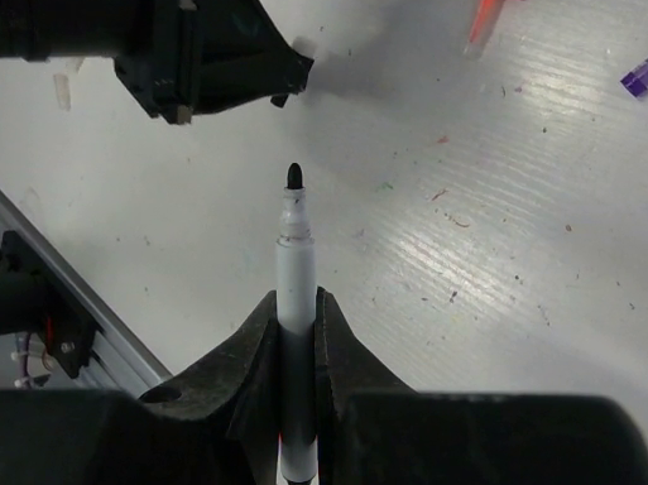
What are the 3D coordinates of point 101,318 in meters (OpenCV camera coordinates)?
(-0.205, 0.070, 0.453)

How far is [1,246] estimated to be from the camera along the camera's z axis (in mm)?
567

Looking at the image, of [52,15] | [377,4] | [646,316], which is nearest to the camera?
[52,15]

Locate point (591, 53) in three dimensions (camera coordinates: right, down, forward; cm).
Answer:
(11.3, -8.0, 20.9)

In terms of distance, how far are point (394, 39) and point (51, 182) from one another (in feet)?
1.326

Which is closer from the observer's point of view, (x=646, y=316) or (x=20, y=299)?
(x=646, y=316)

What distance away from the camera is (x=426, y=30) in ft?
0.827

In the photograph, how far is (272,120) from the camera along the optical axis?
0.318m

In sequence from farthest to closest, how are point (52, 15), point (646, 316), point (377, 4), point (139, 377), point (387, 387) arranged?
1. point (139, 377)
2. point (377, 4)
3. point (646, 316)
4. point (52, 15)
5. point (387, 387)

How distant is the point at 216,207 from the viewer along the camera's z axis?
1.164ft

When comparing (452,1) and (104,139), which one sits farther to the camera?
(104,139)

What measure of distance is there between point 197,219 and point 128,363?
159mm

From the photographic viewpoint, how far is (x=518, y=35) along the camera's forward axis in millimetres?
225

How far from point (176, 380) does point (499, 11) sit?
223 mm

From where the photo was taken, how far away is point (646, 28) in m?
0.197

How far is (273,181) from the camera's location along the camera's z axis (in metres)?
0.320

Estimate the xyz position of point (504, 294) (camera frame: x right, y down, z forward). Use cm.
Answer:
(8.6, 2.5, 23.6)

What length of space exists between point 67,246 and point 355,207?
348 mm

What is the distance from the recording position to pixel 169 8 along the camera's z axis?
184 mm

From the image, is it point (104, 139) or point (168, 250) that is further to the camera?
point (104, 139)

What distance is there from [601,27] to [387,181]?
11.8 centimetres

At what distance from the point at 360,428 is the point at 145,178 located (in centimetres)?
40.0

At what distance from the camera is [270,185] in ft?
1.057
